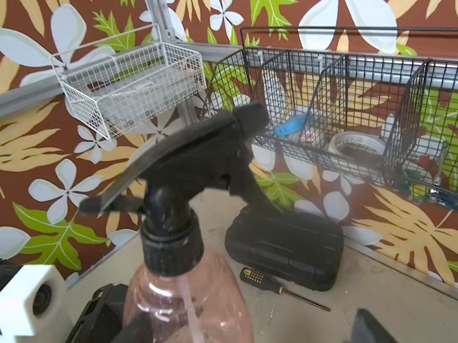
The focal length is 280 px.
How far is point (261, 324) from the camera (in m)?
0.538
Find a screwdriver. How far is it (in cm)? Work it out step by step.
Pixel: (253, 277)
Edges: (241, 271), (327, 311)
Span in pixels = √((327 - 241)² + (311 - 271)²) = 95 px
Physical span ≈ 18.5 cm
Distance from the camera = focal length × physical span / span in pixels = 280 × 18.5 / 95 = 54.5 cm
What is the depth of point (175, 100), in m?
0.639
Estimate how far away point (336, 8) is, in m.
0.440
